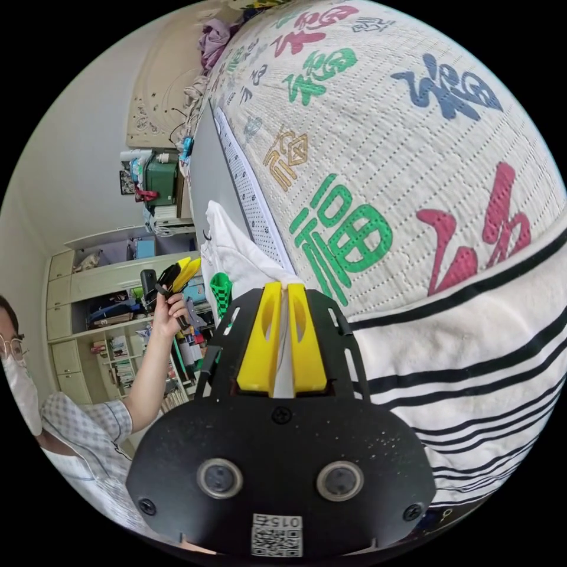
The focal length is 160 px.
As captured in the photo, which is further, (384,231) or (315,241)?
(315,241)

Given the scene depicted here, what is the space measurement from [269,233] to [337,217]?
0.141 metres

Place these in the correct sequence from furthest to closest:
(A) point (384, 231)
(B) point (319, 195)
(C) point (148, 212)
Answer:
(C) point (148, 212)
(B) point (319, 195)
(A) point (384, 231)

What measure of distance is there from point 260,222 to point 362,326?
0.837 ft

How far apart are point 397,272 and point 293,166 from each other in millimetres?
209

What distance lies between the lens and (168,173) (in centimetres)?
142.8

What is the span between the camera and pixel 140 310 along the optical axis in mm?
2292

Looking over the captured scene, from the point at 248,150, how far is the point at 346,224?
0.314 metres

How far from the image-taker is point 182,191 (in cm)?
150.2

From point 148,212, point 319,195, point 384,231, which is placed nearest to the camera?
point 384,231

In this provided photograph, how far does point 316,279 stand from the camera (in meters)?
0.230

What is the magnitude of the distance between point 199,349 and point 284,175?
3340 mm

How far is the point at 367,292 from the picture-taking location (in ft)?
0.560

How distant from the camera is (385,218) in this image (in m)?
0.133

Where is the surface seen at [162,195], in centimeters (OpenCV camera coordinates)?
(-159.3, -126.4, 166.1)

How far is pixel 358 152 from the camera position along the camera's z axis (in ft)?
0.421

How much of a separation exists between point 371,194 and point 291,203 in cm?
13.0

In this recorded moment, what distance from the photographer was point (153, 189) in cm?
149.3

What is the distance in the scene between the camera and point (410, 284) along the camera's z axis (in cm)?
12.9

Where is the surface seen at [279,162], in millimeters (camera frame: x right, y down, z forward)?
(-3, -216, 230)

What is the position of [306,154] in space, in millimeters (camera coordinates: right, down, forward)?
(36, -189, 184)

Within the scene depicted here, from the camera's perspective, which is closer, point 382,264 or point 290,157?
point 382,264

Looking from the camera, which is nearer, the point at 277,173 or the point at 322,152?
the point at 322,152
